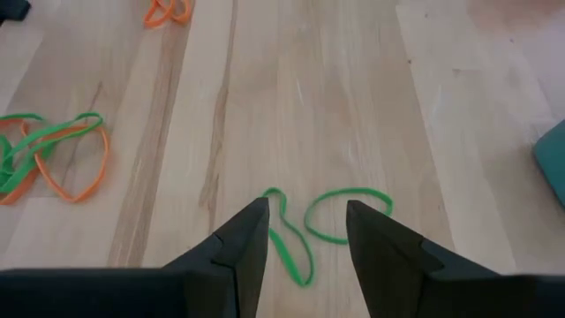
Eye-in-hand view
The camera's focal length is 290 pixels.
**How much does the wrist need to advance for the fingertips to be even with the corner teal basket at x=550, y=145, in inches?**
5.4 inches.

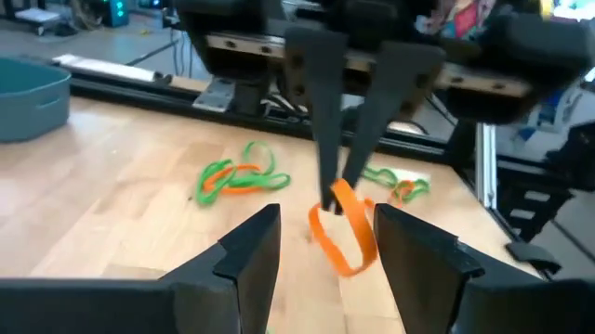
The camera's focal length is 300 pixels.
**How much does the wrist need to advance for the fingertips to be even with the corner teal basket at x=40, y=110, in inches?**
9.5 inches.

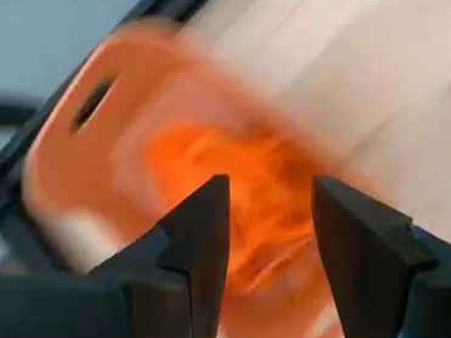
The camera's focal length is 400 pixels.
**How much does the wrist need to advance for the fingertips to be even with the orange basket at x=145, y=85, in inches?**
4.2 inches.

